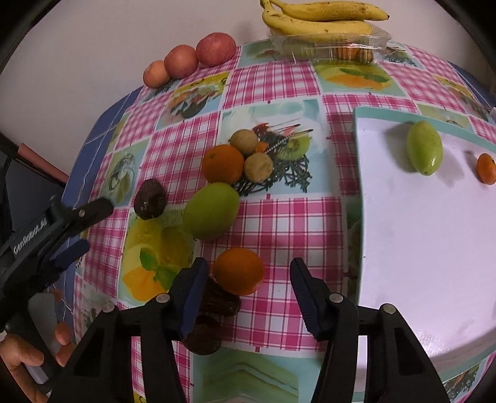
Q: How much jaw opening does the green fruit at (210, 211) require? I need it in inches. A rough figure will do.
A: Around 2 inches across.
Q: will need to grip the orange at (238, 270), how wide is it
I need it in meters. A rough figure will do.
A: It measures about 0.03 meters.
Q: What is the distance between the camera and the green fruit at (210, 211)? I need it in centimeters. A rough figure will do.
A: 14 centimeters.
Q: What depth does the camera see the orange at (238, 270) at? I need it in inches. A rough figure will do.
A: I'd estimate 5 inches.
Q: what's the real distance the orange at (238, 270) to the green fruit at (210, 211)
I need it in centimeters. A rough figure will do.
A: About 5 centimeters, straight-line.
